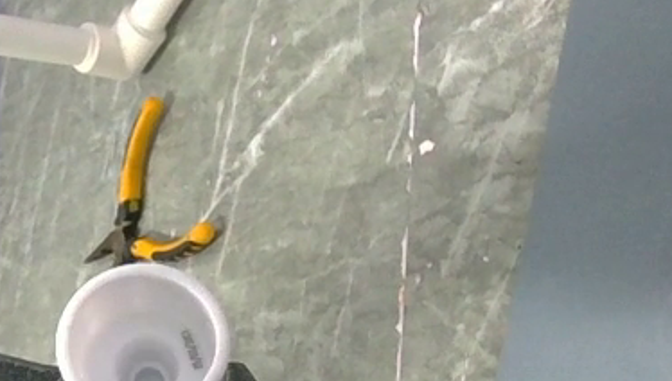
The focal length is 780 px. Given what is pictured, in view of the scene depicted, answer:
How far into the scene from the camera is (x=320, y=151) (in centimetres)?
42.4

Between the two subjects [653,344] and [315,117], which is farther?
[315,117]

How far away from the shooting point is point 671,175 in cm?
30.2

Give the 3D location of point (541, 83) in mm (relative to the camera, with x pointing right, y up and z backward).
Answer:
(81, 42, -341)

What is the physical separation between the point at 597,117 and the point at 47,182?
47.4 centimetres

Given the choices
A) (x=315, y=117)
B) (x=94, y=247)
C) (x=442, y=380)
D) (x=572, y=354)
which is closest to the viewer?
(x=572, y=354)

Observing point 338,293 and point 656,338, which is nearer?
point 656,338

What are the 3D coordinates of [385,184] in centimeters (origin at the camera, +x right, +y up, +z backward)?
(2.2, 0.2, -39.2)

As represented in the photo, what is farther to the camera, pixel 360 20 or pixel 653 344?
pixel 360 20

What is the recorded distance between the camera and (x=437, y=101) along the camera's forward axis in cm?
37.6

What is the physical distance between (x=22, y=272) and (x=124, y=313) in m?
0.64

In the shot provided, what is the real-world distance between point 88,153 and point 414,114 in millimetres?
317

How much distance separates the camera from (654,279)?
0.30m

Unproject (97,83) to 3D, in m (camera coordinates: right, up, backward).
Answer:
(-0.185, 0.084, -0.596)

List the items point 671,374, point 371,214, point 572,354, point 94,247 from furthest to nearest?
point 94,247 → point 371,214 → point 572,354 → point 671,374

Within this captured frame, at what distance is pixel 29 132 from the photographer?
26.83 inches

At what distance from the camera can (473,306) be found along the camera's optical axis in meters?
0.35

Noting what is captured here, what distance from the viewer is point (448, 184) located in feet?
1.20

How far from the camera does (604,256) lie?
31.6 centimetres

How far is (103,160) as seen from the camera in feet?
1.91

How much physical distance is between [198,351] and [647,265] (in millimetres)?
243

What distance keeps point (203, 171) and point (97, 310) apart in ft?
1.34

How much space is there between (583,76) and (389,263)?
0.12m
